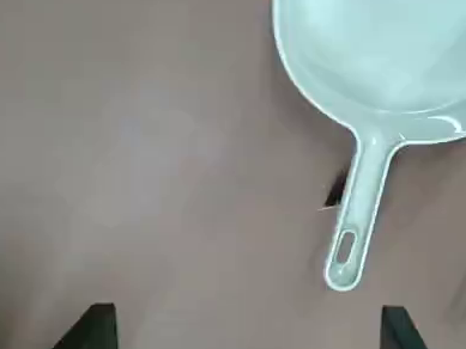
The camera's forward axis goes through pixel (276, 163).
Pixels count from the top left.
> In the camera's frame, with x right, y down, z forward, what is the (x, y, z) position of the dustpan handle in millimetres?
81, -6, 384
